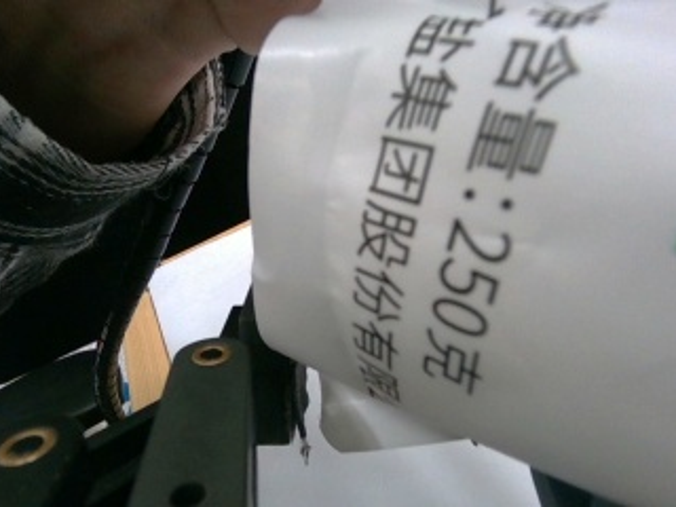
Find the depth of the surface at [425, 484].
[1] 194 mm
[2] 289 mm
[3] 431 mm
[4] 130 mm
1
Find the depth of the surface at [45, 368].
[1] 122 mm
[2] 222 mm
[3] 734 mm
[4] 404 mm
4
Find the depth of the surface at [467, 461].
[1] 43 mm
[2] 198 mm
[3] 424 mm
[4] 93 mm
2
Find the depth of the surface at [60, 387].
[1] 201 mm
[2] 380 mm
2
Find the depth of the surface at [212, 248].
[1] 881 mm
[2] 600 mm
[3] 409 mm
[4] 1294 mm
3
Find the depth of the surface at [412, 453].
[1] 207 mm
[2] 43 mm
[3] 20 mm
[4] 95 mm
1
